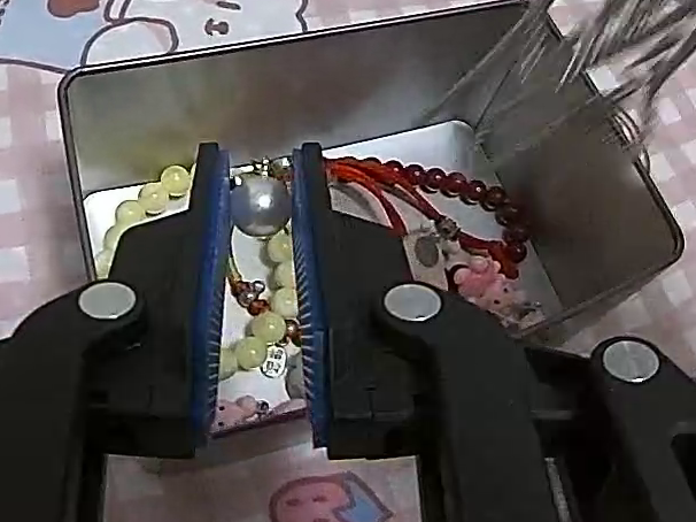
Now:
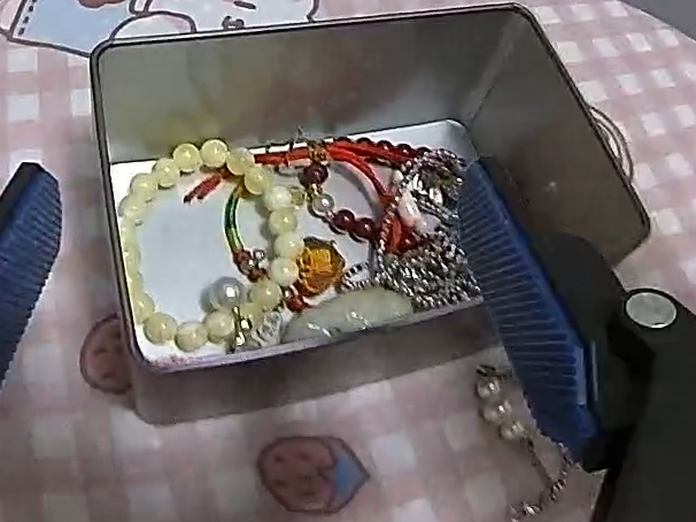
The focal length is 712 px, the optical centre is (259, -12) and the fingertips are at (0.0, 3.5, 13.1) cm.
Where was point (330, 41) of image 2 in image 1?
[322, 49]
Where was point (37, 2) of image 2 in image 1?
[5, 15]
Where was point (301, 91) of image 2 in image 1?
[293, 102]
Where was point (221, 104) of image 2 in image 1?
[205, 116]
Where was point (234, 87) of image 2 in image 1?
[220, 104]
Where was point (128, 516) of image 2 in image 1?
out of view
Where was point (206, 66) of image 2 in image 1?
[186, 84]
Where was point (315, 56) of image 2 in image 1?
[306, 66]
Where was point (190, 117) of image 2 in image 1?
[175, 135]
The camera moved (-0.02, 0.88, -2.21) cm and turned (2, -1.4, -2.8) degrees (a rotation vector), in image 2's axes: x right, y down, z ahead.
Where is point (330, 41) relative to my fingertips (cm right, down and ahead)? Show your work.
Match in image 1: (322, 49)
Lens distortion: small
With the camera's turn undone = (322, 49) rotated by (-2, 1.4, 2.8) degrees = (336, 78)
Parallax in y = 78 - 41 = 37 px
Pixels from centre = 78 - (-12) = 90 px
Depth = (focal length · move down - pixels from centre · move ahead) / parallax = (712 · 0.88 - 90 · (-2.21)) / 37 = (626.56 - (-198.9)) / 37 = 825.46 / 37 = 22.3 cm
Right of the camera = (x - centre x) · depth / focal length = (330 - 259) · 22.3 / 712 = 2.2 cm
Down from the camera = (y - centre y) · depth / focal length = (41 - (-12)) · 22.3 / 712 = 1.7 cm
From the fingertips = (right, down, depth) - fingertips = (2.2, 1.7, 22.3) - (0.0, 3.5, 13.1) = (2.2, -1.8, 9.2) cm
Between the fingers? no
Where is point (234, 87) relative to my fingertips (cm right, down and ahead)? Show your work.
Match in image 1: (220, 104)
Lens distortion: small
With the camera's turn undone = (220, 104) rotated by (-2, 1.4, 2.8) degrees = (231, 128)
Parallax in y = 128 - 87 = 41 px
Pixels from centre = 128 - (-12) = 140 px
Depth = (focal length · move down - pixels from centre · move ahead) / parallax = (712 · 0.88 - 140 · (-2.21)) / 41 = (626.56 - (-309.4)) / 41 = 935.96 / 41 = 22.8 cm
Right of the camera = (x - centre x) · depth / focal length = (234 - 259) · 22.8 / 712 = -0.8 cm
Down from the camera = (y - centre y) · depth / focal length = (87 - (-12)) · 22.8 / 712 = 3.2 cm
From the fingertips = (right, down, depth) - fingertips = (-0.8, 3.2, 22.8) - (0.0, 3.5, 13.1) = (-0.8, -0.3, 9.7) cm
Between the fingers? no
